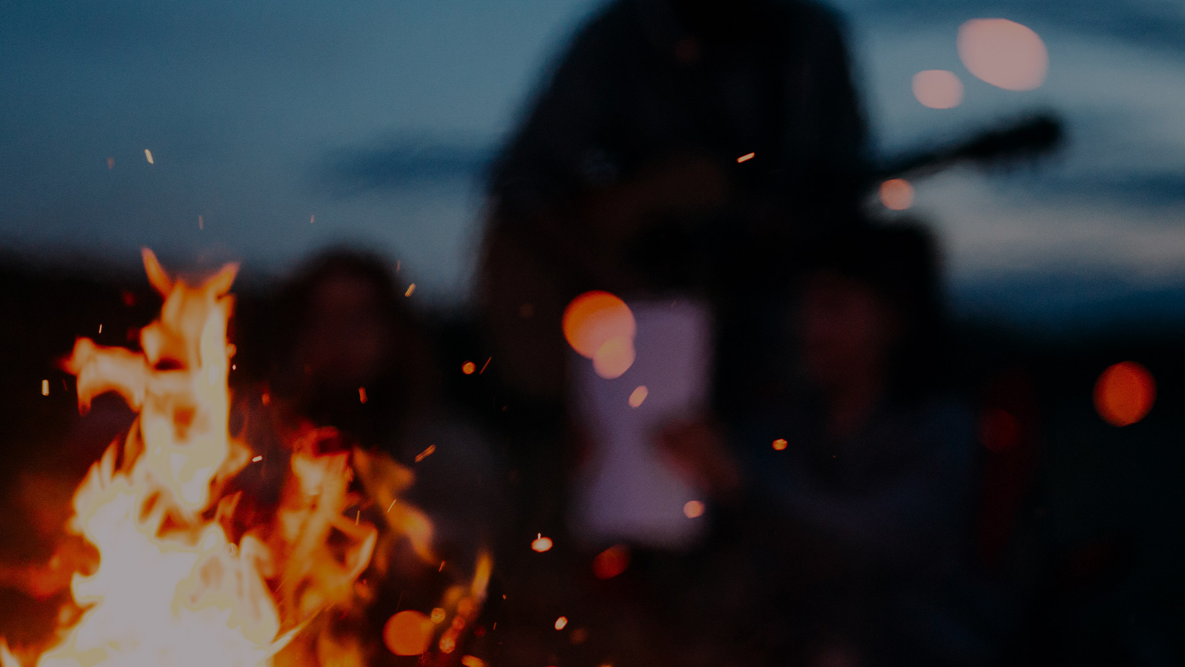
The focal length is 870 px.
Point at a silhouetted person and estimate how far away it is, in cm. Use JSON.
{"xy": [868, 467], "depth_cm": 115.4}
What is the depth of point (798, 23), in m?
1.37
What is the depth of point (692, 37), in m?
1.39
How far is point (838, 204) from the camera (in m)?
1.30
